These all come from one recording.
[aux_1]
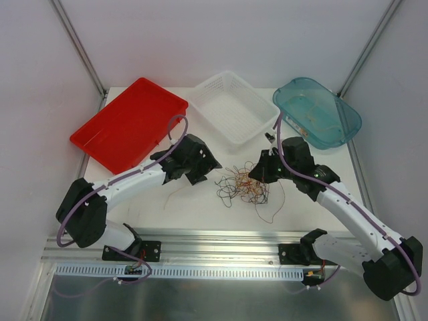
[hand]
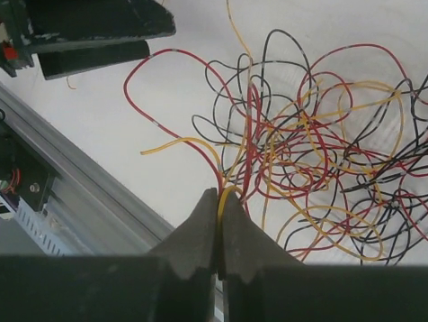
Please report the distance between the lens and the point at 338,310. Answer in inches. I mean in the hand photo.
1.2 in

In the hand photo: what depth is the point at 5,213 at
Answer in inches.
22.0 in

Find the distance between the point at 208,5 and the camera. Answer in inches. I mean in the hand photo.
13.8 in

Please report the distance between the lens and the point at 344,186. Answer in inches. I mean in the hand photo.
11.6 in

